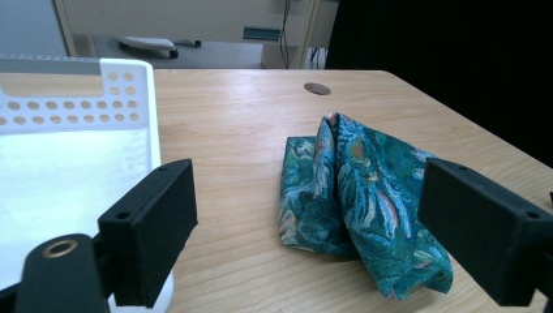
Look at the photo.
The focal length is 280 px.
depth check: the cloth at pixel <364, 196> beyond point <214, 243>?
No.

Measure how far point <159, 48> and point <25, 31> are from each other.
Measured point to point, point <159, 48> and point <25, 31> are 32.9 inches apart.

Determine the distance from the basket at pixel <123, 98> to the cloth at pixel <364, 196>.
The distance of the basket at pixel <123, 98> from the cloth at pixel <364, 196> is about 10.0 inches.

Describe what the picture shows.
A crumpled teal patterned cloth lies on a light wooden table beside a white basket, with black gripper fingers reaching in from both sides.

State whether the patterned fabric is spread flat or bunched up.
Bunched up

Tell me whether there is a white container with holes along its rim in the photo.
Yes, a white container with holes along its rim is at the left.

